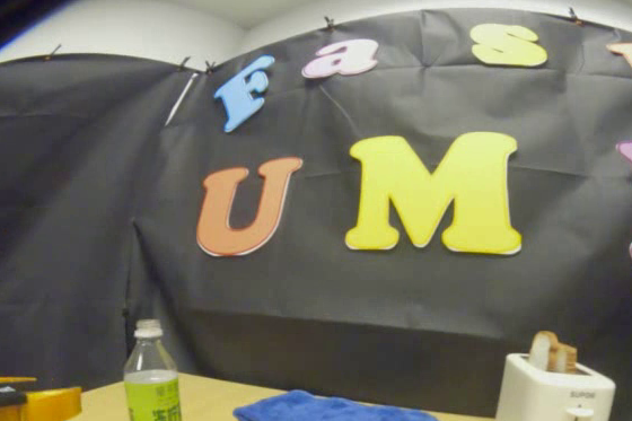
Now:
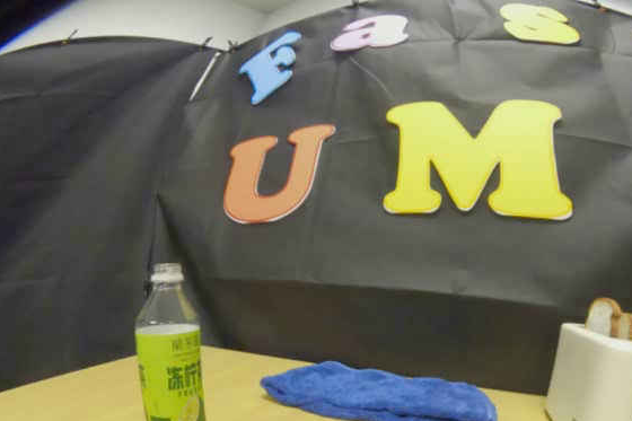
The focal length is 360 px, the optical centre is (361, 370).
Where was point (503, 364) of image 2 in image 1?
[457, 389]
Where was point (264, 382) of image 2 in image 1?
[236, 412]
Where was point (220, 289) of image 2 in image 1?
[194, 319]
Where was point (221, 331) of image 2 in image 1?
[196, 358]
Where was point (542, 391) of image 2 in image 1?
[491, 414]
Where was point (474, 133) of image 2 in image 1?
[432, 169]
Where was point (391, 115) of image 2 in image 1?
[354, 150]
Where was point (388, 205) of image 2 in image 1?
[350, 242]
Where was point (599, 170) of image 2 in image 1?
[552, 202]
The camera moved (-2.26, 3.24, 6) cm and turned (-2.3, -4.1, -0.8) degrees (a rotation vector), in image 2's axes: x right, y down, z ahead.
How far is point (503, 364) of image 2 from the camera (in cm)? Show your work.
In image 1: (457, 389)
Lens distortion: too large to triangulate
Depth: about 60.2 cm
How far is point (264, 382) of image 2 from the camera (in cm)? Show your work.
In image 1: (236, 412)
Lens distortion: too large to triangulate
Depth: about 53.8 cm
